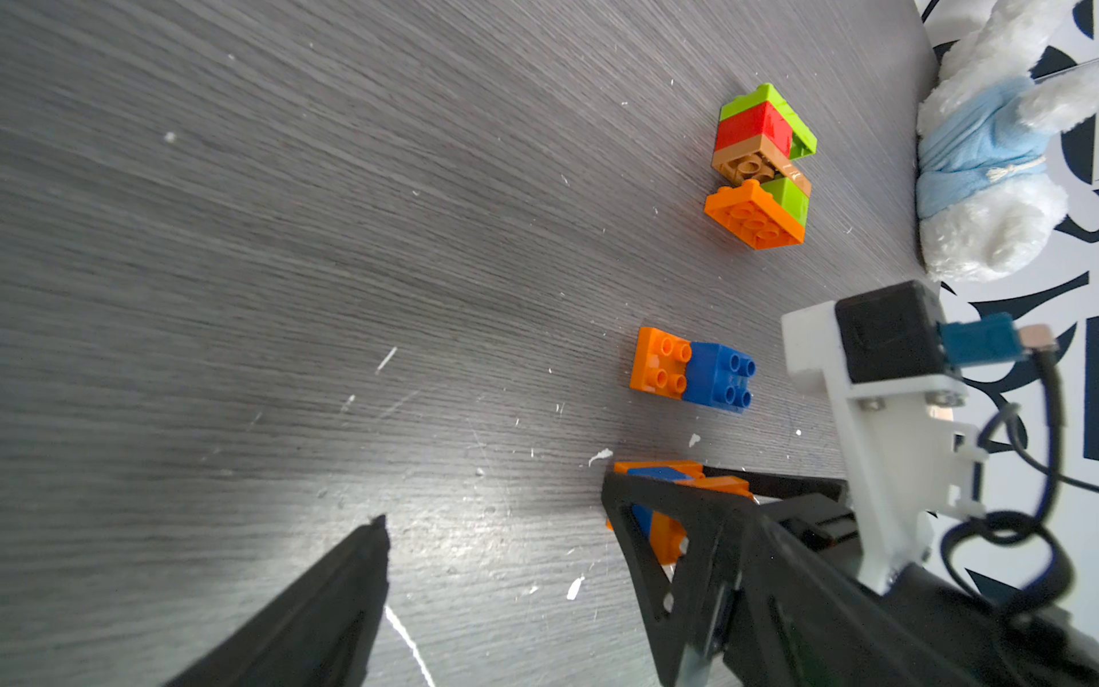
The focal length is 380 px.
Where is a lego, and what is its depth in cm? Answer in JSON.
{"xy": [719, 368], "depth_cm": 20.3}
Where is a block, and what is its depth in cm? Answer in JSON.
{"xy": [661, 356], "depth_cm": 20.5}
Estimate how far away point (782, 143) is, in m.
0.229
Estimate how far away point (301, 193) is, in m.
0.121
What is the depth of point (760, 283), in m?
0.278
